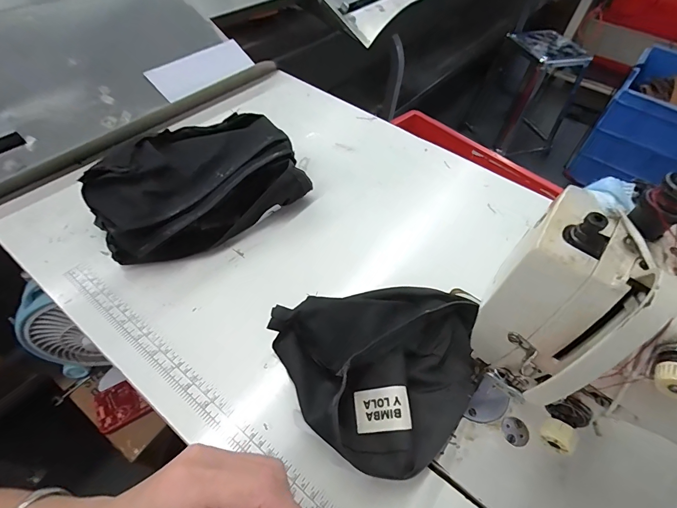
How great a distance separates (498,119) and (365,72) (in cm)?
90.1

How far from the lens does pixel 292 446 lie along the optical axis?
0.306 metres

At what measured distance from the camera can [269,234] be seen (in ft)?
1.484

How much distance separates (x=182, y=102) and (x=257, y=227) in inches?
11.62

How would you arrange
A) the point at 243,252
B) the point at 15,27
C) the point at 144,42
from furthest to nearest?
1. the point at 144,42
2. the point at 15,27
3. the point at 243,252

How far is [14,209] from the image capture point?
0.461 meters

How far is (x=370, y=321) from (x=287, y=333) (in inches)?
3.16

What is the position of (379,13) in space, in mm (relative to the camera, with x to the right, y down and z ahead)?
(125, -733, 1099)

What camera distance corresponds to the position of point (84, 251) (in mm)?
419

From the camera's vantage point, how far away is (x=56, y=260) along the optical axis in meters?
0.410

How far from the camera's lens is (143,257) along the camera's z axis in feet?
1.270

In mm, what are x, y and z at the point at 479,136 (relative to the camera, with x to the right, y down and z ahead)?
(828, -690, 2112)

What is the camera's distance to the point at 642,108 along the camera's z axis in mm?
1534

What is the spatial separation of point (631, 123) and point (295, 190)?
183.5 cm

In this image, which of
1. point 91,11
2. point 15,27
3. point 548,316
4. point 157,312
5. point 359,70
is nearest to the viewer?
point 548,316

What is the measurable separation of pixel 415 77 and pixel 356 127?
1831 millimetres

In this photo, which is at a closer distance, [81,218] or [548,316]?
[548,316]

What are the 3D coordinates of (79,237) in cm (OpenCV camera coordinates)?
(-31.2, -2.0, 43.5)

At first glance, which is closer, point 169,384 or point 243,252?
point 169,384

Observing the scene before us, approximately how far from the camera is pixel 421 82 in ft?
7.321

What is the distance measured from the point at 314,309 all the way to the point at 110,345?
0.675ft

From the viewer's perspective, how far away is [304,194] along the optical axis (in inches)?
18.67

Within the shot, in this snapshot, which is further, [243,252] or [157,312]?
[243,252]
